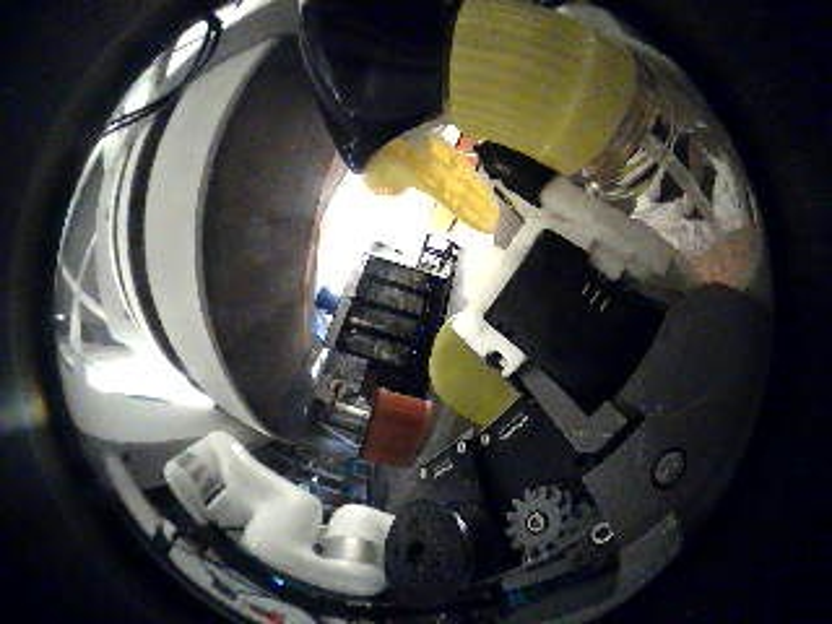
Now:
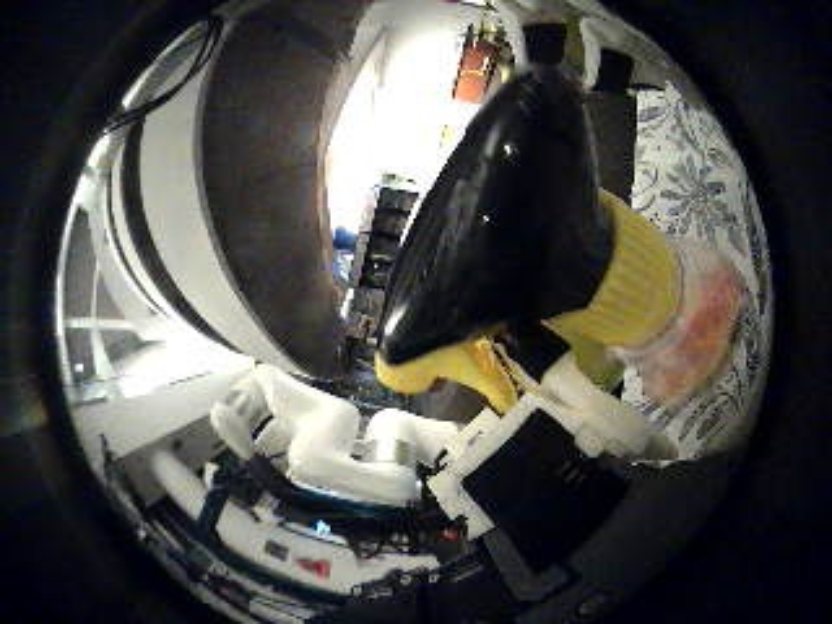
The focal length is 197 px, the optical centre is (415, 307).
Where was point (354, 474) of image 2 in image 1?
[316, 567]
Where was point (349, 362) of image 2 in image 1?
[314, 426]
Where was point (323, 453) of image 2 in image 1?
[282, 543]
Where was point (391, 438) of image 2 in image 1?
[354, 535]
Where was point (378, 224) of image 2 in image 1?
[361, 291]
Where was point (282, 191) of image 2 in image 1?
[275, 240]
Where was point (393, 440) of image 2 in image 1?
[357, 538]
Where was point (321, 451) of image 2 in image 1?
[280, 540]
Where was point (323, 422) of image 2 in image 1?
[282, 511]
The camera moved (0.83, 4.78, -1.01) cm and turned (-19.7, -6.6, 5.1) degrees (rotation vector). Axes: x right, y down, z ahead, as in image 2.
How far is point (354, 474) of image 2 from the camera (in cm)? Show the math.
Same point in image 1: (316, 567)
Lens distortion: too large to triangulate
Depth by eye ≈ 21.1 cm
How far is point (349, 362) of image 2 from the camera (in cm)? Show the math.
Same point in image 1: (314, 426)
Lens distortion: too large to triangulate
Depth by eye ≈ 536.3 cm
